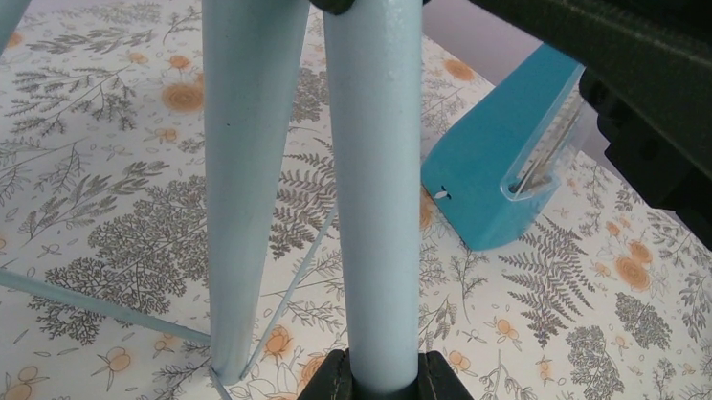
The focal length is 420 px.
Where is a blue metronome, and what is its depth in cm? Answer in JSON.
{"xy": [494, 165], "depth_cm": 34.5}
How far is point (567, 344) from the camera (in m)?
0.355
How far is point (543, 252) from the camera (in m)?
0.414
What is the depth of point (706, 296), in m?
0.454
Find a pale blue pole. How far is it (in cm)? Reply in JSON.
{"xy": [372, 33], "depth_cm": 5.5}
